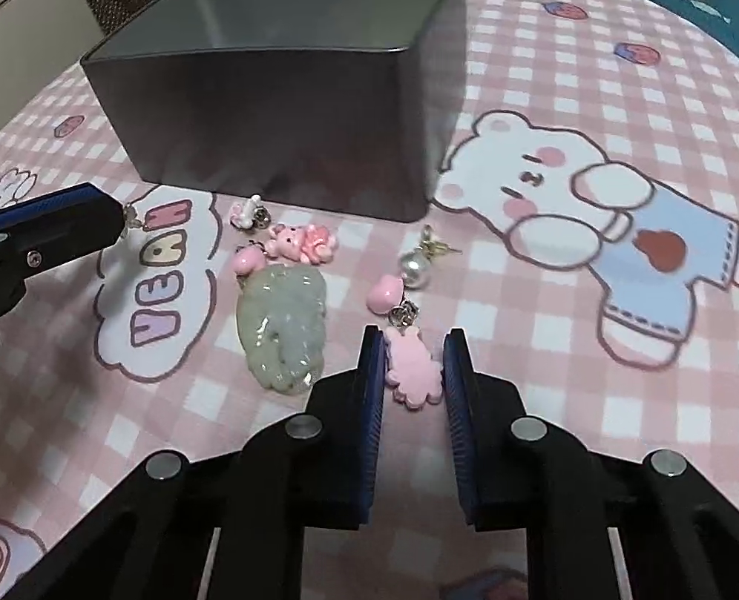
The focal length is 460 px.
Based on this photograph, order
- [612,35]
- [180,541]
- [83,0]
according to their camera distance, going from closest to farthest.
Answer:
[180,541] < [612,35] < [83,0]

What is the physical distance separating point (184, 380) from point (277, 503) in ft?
0.284

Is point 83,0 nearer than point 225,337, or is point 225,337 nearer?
point 225,337

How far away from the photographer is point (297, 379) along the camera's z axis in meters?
0.131

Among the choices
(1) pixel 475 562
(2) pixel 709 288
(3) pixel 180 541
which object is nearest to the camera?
(3) pixel 180 541

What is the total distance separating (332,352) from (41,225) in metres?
0.101

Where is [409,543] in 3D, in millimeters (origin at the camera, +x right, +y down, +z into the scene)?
(9, 63, 106)

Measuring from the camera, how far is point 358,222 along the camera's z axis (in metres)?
0.165

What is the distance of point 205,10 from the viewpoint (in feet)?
0.469

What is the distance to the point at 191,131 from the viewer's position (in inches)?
6.06

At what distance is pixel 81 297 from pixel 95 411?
0.174ft

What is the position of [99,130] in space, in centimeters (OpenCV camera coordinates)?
(-16.9, -9.6, 23.1)

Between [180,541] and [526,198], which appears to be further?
[526,198]

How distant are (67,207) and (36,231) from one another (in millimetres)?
14

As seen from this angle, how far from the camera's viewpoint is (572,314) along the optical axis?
5.24 inches

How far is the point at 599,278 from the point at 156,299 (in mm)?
156

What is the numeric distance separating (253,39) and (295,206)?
6.9 centimetres

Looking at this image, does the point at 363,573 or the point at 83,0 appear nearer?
the point at 363,573

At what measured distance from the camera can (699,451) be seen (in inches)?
4.00

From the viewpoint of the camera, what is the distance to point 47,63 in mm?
654

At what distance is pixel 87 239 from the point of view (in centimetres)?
13.0

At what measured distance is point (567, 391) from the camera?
0.121 metres

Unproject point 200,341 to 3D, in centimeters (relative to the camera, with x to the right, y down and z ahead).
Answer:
(-5.6, 1.5, 14.7)
